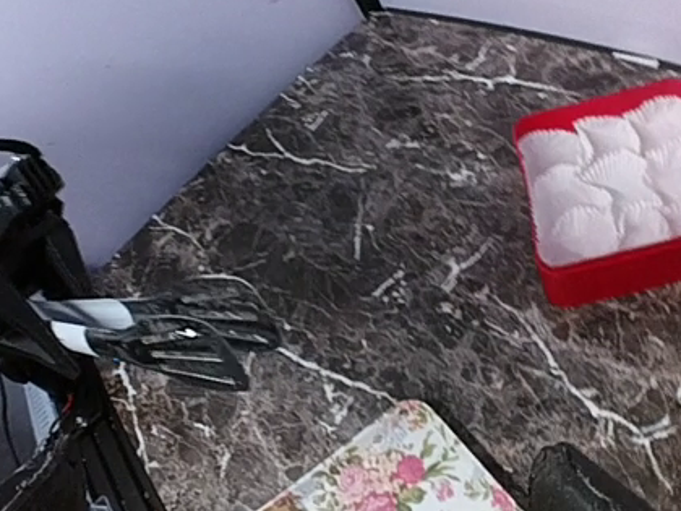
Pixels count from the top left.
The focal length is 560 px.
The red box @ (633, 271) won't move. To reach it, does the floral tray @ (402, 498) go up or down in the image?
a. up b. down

a

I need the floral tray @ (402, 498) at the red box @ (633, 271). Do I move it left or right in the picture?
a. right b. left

a

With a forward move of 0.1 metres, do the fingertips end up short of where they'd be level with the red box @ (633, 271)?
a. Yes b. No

a

